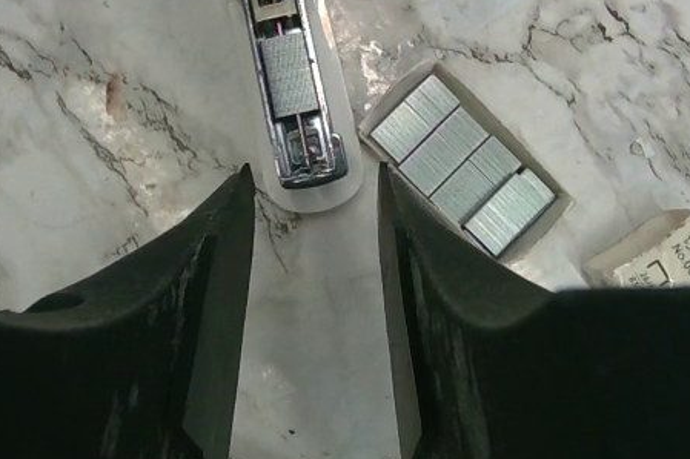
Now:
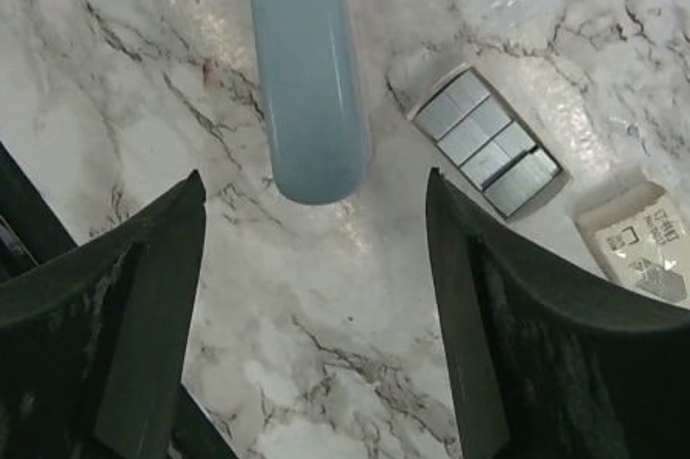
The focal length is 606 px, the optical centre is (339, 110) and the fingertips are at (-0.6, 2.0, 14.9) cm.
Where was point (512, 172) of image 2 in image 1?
[496, 199]
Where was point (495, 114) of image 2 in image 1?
[469, 128]
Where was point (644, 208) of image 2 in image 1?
[670, 233]
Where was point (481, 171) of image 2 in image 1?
[458, 200]
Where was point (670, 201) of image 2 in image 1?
out of view
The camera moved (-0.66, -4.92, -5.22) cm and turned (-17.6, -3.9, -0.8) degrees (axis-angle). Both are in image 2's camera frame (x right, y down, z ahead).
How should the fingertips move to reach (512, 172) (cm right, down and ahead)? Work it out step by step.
In image 1: (496, 199)
Lens distortion: small
Without the rotation = (496, 199) rotated by (17.6, 3.9, 0.8) degrees = (542, 14)
Parallax in y = 14 - 172 = -158 px
Pixels from centre = 14 - 110 = -96 px
Depth = (focal length * move down - pixels from centre * move ahead) / parallax = (606 * (-4.92) - (-96) * (-5.22)) / (-158) = (-2981.52 - 501.12) / (-158) = -3482.64 / (-158) = 22.0 cm
Right of the camera = (x - centre x) * depth / focal length = (512 - 339) * 22.0 / 606 = 6.3 cm
Down from the camera = (y - centre y) * depth / focal length = (172 - 110) * 22.0 / 606 = 2.3 cm
From the fingertips = (right, down, depth) - fingertips = (6.3, 2.3, 22.0) - (-0.6, 2.0, 14.9) = (6.9, 0.3, 7.1) cm
If I closed now, would that point be between the fingertips? no
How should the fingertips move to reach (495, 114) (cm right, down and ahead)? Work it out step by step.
In image 1: (469, 128)
Lens distortion: small
Without the rotation = (469, 128) rotated by (17.6, 3.9, 0.8) degrees = (520, -62)
Parallax in y = -62 - 114 = -176 px
Pixels from centre = -62 - 110 = -172 px
Depth = (focal length * move down - pixels from centre * move ahead) / parallax = (606 * (-4.92) - (-172) * (-5.22)) / (-176) = (-2981.52 - 897.84) / (-176) = -3879.36 / (-176) = 22.0 cm
Right of the camera = (x - centre x) * depth / focal length = (495 - 339) * 22.0 / 606 = 5.7 cm
Down from the camera = (y - centre y) * depth / focal length = (114 - 110) * 22.0 / 606 = 0.1 cm
From the fingertips = (right, down, depth) - fingertips = (5.7, 0.1, 22.0) - (-0.6, 2.0, 14.9) = (6.3, -1.9, 7.1) cm
If I closed now, would that point be between the fingertips? no
